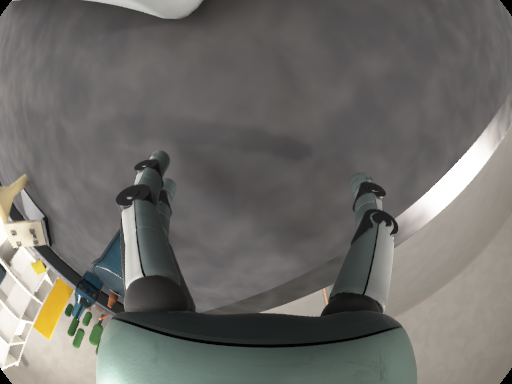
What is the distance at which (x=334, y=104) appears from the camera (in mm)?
128

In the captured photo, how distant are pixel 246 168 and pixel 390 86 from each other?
15.0cm

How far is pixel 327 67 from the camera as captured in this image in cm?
11.3

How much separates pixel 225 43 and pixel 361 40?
0.106 metres

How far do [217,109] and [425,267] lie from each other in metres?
3.440

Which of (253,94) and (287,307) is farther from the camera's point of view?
(287,307)

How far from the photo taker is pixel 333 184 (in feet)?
0.549

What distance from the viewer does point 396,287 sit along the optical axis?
7.001 ft

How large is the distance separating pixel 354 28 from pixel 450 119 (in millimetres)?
151

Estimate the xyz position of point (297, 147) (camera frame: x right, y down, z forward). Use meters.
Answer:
(0.034, -0.037, 0.150)

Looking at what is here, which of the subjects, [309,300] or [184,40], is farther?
[309,300]

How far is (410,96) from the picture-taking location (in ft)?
0.375

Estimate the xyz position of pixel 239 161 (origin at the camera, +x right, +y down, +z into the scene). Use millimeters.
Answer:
(-14, -26, 158)

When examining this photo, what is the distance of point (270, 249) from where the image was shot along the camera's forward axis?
217mm

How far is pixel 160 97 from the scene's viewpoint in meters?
0.127

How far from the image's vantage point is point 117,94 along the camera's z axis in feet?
0.399

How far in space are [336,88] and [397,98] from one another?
0.063 m

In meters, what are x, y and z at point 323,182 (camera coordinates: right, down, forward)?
(0.063, -0.009, 0.167)

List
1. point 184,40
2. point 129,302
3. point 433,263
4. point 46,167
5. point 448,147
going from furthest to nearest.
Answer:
point 433,263, point 46,167, point 448,147, point 184,40, point 129,302

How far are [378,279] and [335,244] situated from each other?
176mm

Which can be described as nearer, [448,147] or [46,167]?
[448,147]

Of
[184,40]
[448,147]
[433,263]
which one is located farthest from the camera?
[433,263]

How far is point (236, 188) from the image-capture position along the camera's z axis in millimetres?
172
